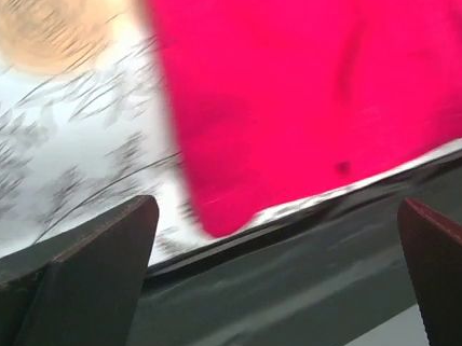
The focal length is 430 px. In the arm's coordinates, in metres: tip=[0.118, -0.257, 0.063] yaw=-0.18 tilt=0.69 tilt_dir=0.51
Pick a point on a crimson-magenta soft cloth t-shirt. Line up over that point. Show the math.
Crimson-magenta soft cloth t-shirt: pixel (337, 28)
Going straight down, the gripper lands at: (223, 161)
Gap right in the picture ≈ 0.056 m
Gap up in the picture ≈ 0.051 m
Picture right, in the arm's axes = (cos(yaw), sin(yaw)) = (cos(-0.18), sin(-0.18)) = (0.984, -0.179)
Picture up, in the arm's axes = (-sin(yaw), cos(yaw)) = (0.179, 0.984)
Move = gap right · picture right + gap up · picture up = 0.056 · (0.984, -0.179) + 0.051 · (0.179, 0.984) = (0.064, 0.040) m
Goal = tip + move = (0.118, -0.257) + (0.064, 0.040) = (0.182, -0.217) m
Length of the move = √(0.064² + 0.040²) = 0.075 m
Lined up before moving (within 0.02 m)? 0.075 ≥ 0.02, so no
